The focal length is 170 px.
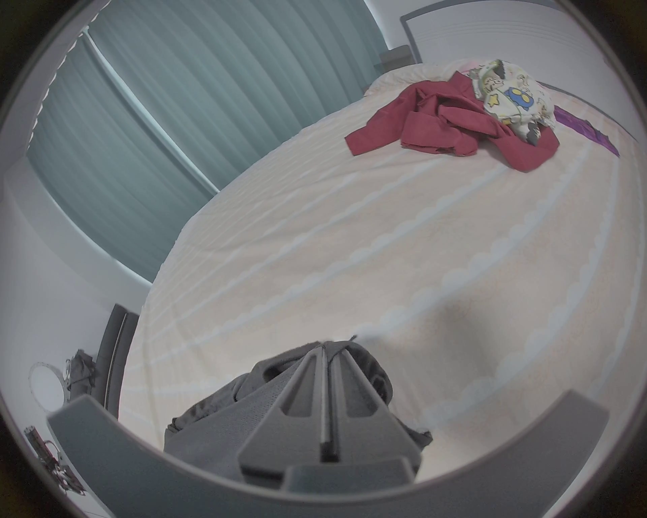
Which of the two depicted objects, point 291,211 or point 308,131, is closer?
point 291,211

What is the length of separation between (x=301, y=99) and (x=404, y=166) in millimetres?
1308

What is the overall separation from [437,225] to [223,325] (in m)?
0.300

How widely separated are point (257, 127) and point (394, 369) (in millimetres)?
1514

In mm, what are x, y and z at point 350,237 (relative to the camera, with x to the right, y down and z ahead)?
(33, -25, 204)

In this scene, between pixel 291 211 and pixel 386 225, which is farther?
pixel 291 211

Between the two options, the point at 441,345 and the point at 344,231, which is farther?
the point at 344,231

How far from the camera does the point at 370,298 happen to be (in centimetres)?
15.0

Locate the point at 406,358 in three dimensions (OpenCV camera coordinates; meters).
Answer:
(0.061, 0.072, 0.109)

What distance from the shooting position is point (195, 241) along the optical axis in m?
0.584

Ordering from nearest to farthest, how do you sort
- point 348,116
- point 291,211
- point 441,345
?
point 441,345 → point 291,211 → point 348,116

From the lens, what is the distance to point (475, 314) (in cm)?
10.0

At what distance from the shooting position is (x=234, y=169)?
1216 mm

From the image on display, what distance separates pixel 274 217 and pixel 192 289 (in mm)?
264

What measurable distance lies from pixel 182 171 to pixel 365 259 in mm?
1646

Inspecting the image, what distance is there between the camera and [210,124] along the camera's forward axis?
92.3cm

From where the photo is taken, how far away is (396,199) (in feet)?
0.667

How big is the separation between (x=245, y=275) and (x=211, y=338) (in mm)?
111

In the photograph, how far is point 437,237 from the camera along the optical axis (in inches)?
5.89

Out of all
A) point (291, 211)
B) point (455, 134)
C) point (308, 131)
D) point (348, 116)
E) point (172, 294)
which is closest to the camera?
point (455, 134)

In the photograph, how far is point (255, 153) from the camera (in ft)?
3.887

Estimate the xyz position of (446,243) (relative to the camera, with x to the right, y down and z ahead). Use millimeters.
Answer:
(114, -14, 142)

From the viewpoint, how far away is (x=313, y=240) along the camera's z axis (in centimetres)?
23.5
